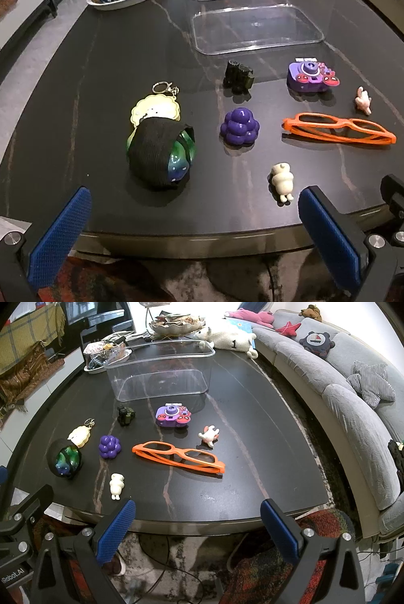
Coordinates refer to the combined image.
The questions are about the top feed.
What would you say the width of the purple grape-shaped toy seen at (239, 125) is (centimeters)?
4.0 cm

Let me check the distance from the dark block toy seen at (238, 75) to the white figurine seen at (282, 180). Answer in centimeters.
13.7 cm

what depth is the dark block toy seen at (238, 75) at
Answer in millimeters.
289 mm

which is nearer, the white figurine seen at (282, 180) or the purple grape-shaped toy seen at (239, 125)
the white figurine

